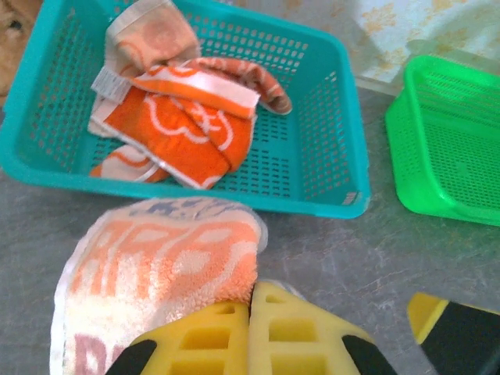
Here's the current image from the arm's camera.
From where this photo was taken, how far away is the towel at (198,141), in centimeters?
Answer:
37.0 cm
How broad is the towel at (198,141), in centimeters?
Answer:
16.5 cm
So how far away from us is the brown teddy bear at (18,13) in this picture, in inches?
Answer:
12.1 in
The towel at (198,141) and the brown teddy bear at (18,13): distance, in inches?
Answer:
8.6 in
